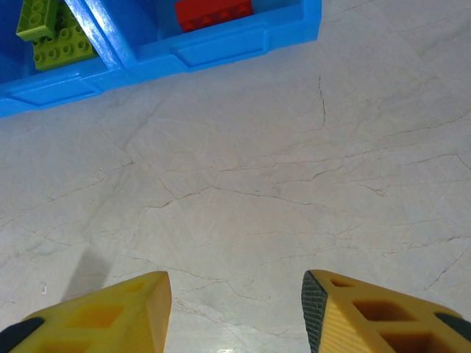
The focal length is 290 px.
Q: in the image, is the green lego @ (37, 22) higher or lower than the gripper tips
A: higher
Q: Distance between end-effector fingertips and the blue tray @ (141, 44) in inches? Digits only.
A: 8.6
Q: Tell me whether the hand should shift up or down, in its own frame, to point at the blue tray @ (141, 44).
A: up
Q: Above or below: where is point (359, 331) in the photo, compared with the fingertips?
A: below
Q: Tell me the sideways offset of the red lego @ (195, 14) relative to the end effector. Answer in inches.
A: 1.3 to the left
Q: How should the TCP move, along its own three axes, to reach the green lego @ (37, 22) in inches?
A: 7.2 to the left; 3.3 up; 9.1 forward
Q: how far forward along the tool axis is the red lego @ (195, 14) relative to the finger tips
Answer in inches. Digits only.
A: 8.1
